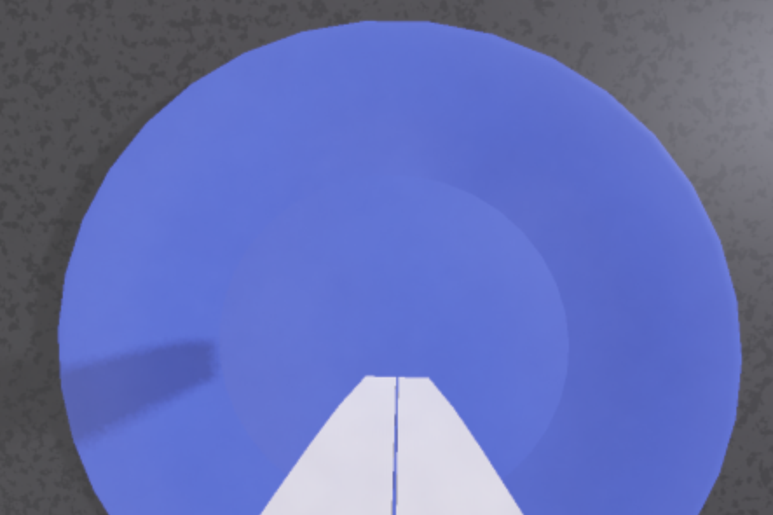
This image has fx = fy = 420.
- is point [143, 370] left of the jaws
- yep
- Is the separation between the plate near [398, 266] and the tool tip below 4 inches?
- yep
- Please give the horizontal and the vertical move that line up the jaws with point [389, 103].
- left 0.1 inches, then up 3.3 inches
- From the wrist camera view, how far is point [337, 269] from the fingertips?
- around 2.9 inches
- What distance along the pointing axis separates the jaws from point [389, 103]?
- around 2.2 inches
